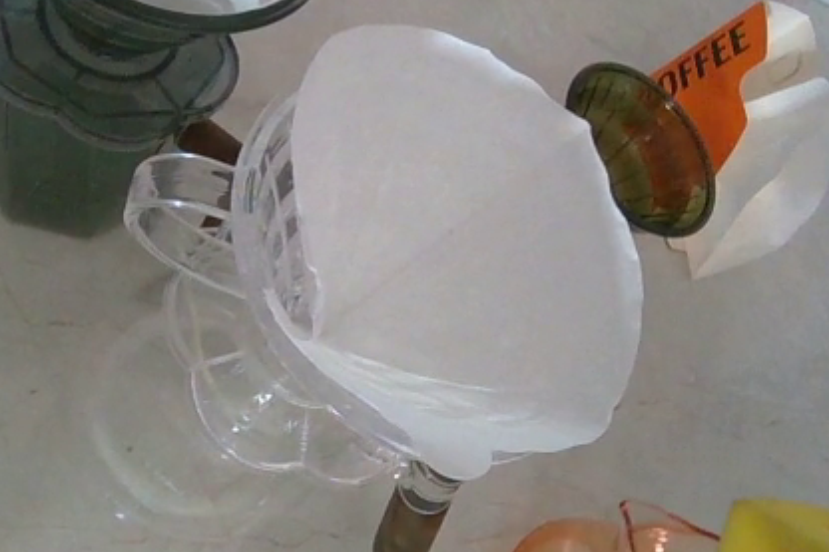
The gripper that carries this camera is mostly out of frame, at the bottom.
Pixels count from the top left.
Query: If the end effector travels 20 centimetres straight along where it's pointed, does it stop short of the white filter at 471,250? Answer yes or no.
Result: No.
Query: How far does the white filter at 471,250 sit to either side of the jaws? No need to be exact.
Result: 4 centimetres to the right.
